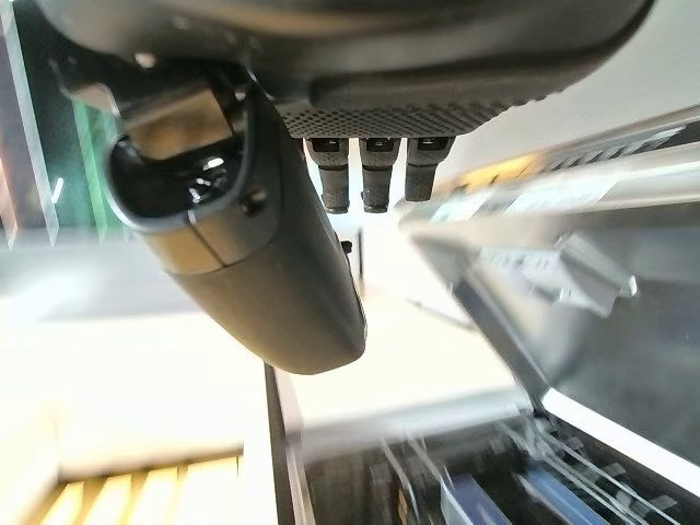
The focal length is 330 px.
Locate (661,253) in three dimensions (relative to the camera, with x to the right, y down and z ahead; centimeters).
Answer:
(19.7, -1.3, 20.7)

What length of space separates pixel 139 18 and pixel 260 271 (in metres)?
0.039

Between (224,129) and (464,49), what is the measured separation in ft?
0.123

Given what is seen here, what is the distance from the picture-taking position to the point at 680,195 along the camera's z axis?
17.3 cm

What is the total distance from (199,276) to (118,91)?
0.099 ft

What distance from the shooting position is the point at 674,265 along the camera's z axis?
208mm

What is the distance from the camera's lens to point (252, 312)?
6.8 centimetres

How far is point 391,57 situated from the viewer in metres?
0.048

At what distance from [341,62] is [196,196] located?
0.030 m

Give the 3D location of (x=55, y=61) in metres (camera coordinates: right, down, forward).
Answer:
(-0.042, -0.030, 0.047)

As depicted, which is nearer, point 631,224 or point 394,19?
point 394,19

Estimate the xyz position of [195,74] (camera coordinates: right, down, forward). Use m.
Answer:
(-0.021, -0.027, 0.045)

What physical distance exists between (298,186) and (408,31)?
0.029 m

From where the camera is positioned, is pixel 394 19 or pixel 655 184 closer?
pixel 394 19

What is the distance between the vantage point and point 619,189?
204 mm

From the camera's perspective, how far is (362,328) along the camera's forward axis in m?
0.094

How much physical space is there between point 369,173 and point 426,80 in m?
0.099

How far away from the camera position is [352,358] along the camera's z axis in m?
0.094

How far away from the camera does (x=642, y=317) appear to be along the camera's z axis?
0.279 metres

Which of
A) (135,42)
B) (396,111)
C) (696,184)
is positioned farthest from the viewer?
(696,184)

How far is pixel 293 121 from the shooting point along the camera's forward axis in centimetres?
6.8

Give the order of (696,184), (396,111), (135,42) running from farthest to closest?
1. (696,184)
2. (396,111)
3. (135,42)
